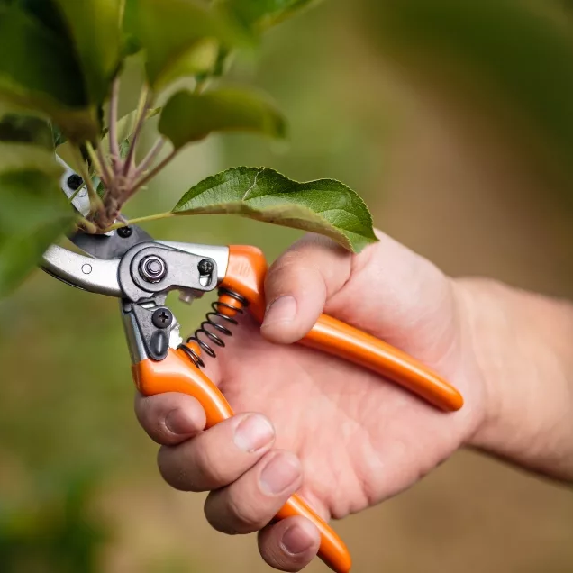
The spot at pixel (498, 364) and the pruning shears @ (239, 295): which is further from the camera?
The spot at pixel (498, 364).
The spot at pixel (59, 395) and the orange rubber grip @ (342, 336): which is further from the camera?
The spot at pixel (59, 395).
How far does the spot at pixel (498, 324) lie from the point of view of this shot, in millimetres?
542 millimetres.
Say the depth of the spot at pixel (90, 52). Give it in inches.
11.3 inches.
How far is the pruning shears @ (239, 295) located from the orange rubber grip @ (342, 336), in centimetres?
4.9 centimetres.
